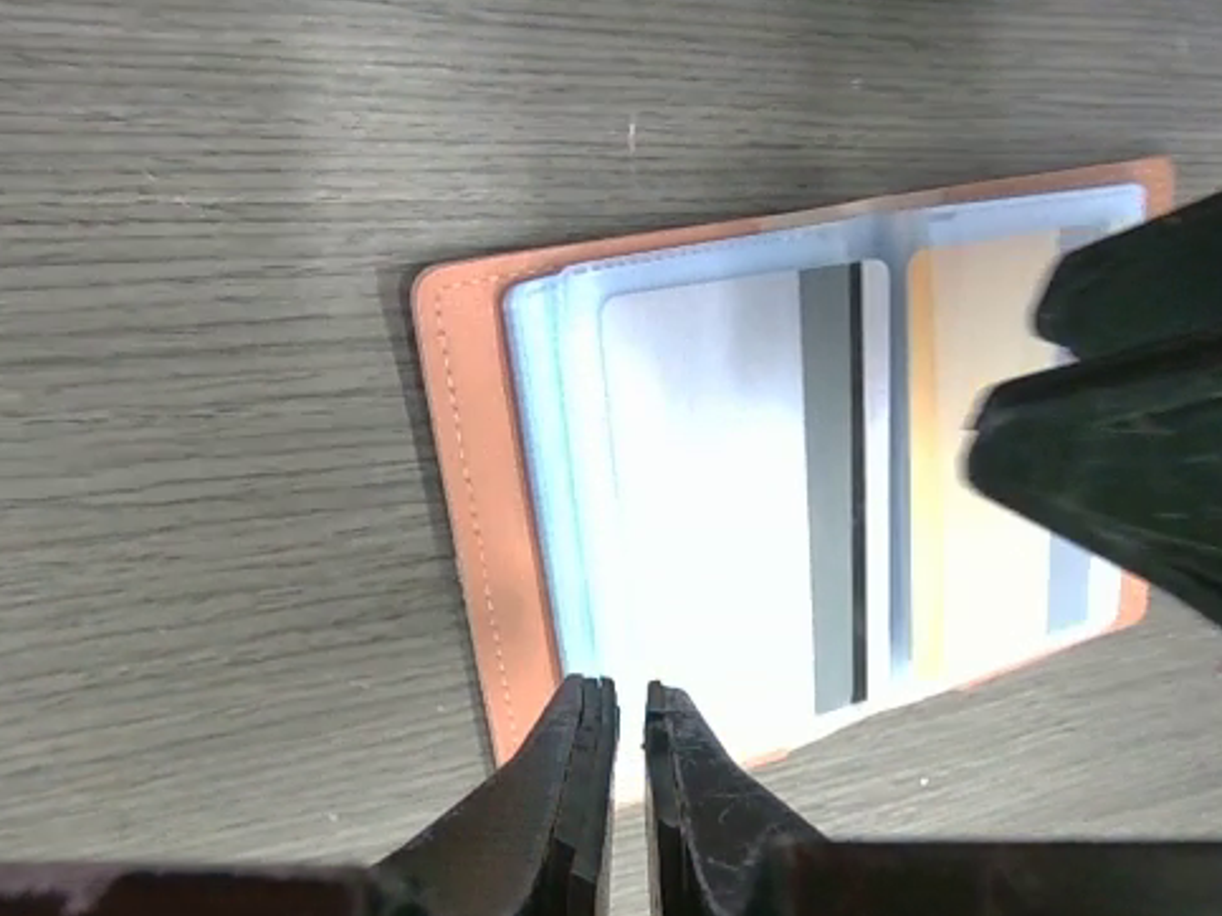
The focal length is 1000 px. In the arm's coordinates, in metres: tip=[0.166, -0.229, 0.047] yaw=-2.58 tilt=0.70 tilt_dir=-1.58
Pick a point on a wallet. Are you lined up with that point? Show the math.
Wallet: pixel (699, 426)
Where the gripper would land if it went straight down: (561, 647)
Gap right in the image ≈ 0.023 m
Gap up in the image ≈ 0.037 m
Image right, in the arm's axes = (cos(yaw), sin(yaw)) = (cos(-2.58), sin(-2.58)) = (-0.846, -0.533)
Image up, in the arm's axes = (-sin(yaw), cos(yaw)) = (0.533, -0.846)
Move = gap right · image right + gap up · image up = 0.023 · (-0.846, -0.533) + 0.037 · (0.533, -0.846) = (0.000, -0.044) m
Target = tip + move = (0.166, -0.229) + (0.000, -0.044) = (0.166, -0.273) m
Distance to move = √(0.000² + (-0.044)²) = 0.044 m
Lined up (within 0.02 m)? 0.044 ≥ 0.02, so no
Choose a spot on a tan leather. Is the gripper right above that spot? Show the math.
Tan leather: pixel (456, 299)
Where the gripper would land if it went straight down: (561, 647)
Gap right in the image ≈ -0.015 m
Gap up in the image ≈ 0.058 m
Image right, in the arm's axes = (cos(yaw), sin(yaw)) = (cos(-2.58), sin(-2.58)) = (-0.846, -0.533)
Image up, in the arm's axes = (-sin(yaw), cos(yaw)) = (0.533, -0.846)
Move = gap right · image right + gap up · image up = -0.015 · (-0.846, -0.533) + 0.058 · (0.533, -0.846) = (0.044, -0.041) m
Target = tip + move = (0.166, -0.229) + (0.044, -0.041) = (0.210, -0.270) m
Distance to move = √(0.044² + (-0.041)²) = 0.060 m
Lined up (within 0.02 m)? 0.060 ≥ 0.02, so no
